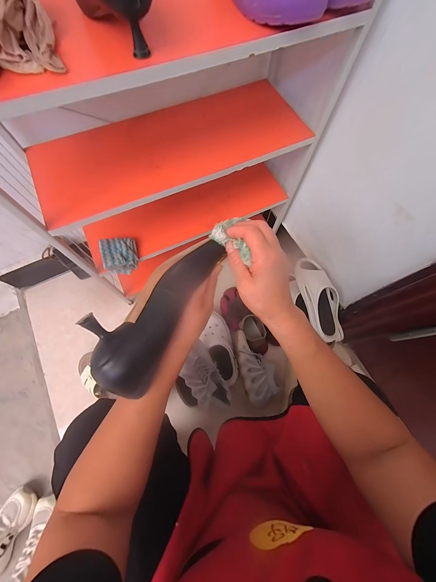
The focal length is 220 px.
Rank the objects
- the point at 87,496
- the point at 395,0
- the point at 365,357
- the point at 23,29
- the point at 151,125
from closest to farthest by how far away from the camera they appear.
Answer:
1. the point at 87,496
2. the point at 23,29
3. the point at 395,0
4. the point at 151,125
5. the point at 365,357

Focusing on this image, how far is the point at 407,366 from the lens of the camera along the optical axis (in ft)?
2.196

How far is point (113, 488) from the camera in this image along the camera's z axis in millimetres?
235

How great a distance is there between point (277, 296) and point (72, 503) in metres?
0.298

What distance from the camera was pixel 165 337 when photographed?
0.255 meters

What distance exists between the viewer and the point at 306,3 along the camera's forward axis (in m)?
0.278

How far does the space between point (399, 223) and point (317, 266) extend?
0.908 feet

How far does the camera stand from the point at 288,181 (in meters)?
0.698

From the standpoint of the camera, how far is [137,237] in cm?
64.9

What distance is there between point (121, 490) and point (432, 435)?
33.86 inches

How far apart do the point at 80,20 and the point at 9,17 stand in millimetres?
104

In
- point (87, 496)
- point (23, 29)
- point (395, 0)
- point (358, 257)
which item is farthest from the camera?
point (358, 257)

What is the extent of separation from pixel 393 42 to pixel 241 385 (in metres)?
0.868

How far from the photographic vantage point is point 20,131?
45.8 cm

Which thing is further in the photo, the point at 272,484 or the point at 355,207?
the point at 355,207

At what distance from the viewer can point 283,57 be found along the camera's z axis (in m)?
0.540

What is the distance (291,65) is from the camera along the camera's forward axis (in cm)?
53.4

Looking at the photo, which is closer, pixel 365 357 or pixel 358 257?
pixel 358 257

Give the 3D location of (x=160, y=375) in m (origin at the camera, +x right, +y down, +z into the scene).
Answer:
(-0.066, 0.097, 0.257)

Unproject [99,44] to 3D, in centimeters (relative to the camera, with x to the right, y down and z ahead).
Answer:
(-16.7, -34.8, 31.5)

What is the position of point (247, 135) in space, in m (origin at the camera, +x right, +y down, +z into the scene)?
(0.073, -0.380, 0.546)

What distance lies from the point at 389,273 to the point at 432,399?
1.334 ft

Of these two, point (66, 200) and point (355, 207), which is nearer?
point (66, 200)
